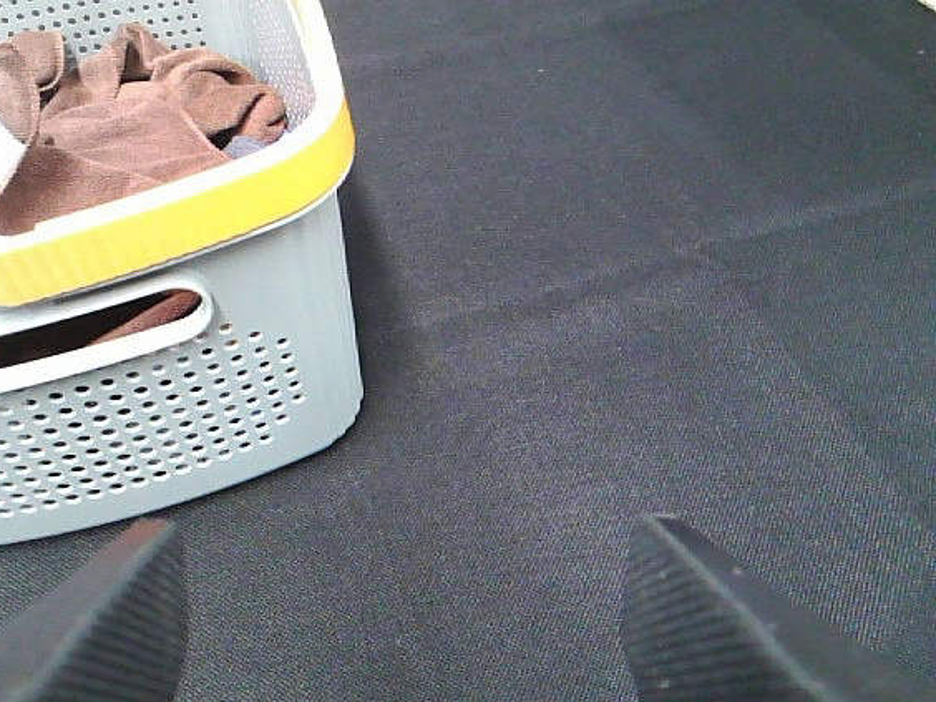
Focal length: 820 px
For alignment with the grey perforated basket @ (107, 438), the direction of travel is left.
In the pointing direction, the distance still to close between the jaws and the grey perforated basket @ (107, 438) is twenty-two centimetres.
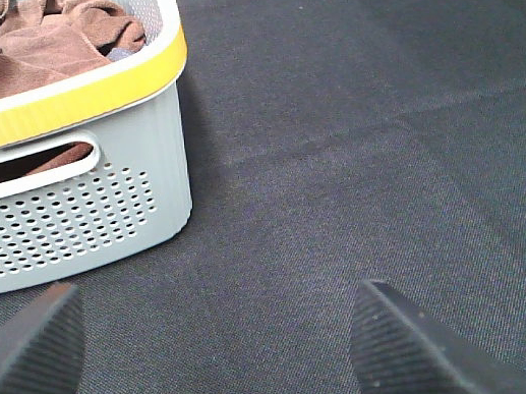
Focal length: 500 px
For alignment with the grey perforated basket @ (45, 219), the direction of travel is left.
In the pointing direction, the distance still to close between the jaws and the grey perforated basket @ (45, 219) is twenty-two centimetres.
